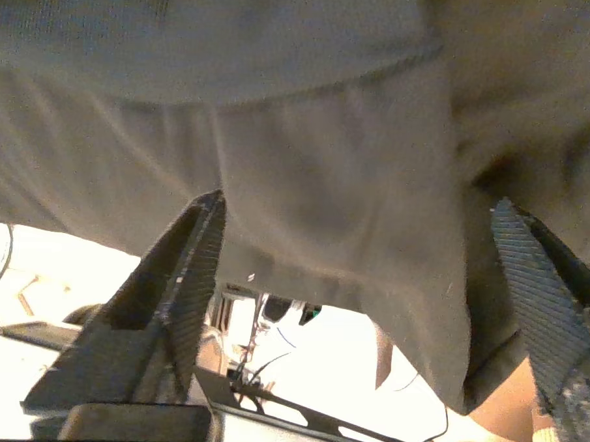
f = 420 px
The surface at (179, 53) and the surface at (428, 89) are 9.7 centimetres apart.
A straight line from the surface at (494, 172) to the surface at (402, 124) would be 4.7 centimetres long.
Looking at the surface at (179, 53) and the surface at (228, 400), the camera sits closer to the surface at (179, 53).
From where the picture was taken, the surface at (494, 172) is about 16.6 centimetres away.
